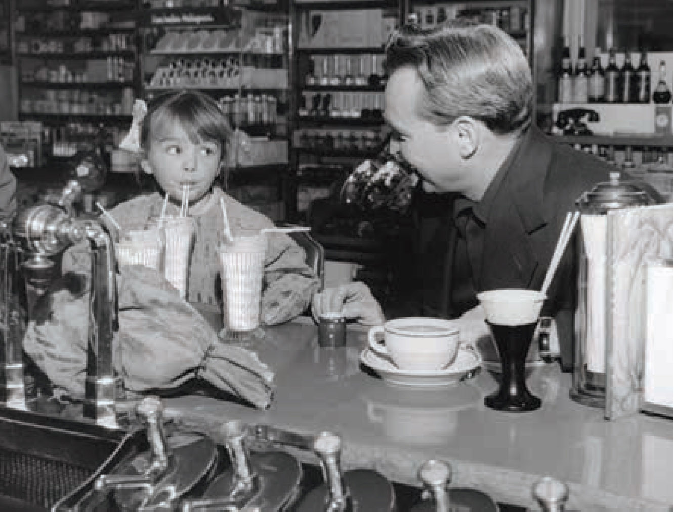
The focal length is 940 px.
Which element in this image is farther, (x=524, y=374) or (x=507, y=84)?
(x=507, y=84)

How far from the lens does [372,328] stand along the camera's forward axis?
182 cm

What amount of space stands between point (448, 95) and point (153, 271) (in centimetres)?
89

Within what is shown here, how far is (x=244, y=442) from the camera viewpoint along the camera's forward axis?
1155mm

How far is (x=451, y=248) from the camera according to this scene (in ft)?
8.79

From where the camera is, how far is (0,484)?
1.67m

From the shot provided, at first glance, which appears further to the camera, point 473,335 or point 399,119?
point 399,119

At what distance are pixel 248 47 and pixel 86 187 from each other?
6037 mm

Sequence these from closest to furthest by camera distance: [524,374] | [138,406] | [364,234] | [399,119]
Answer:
1. [138,406]
2. [524,374]
3. [399,119]
4. [364,234]

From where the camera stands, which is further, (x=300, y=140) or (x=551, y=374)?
(x=300, y=140)

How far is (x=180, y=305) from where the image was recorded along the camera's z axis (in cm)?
156

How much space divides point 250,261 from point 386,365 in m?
0.41

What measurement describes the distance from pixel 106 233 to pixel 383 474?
575mm

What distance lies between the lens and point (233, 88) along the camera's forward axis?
7.55 m

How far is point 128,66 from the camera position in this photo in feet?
29.0

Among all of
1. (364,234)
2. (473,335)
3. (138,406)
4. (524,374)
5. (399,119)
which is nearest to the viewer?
(138,406)

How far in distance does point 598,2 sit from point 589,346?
19.4 feet

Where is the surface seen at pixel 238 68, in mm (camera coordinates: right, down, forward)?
(-796, -1507, 7551)

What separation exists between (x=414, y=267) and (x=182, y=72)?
5328 mm

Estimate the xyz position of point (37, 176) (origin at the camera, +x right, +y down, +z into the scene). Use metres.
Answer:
(-2.71, -0.72, 8.47)

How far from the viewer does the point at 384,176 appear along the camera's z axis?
4.74m

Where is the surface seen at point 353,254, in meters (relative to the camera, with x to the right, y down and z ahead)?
(0.09, -0.01, 5.08)

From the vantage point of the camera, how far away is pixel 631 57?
621 centimetres
